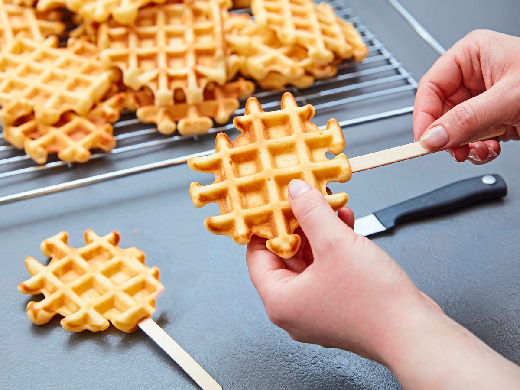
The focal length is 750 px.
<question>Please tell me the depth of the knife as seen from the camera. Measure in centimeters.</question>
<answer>54.0 cm</answer>
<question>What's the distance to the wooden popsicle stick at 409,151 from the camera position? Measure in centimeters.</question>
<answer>45.3 cm</answer>
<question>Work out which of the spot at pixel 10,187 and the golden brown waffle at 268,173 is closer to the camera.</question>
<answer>the golden brown waffle at 268,173</answer>
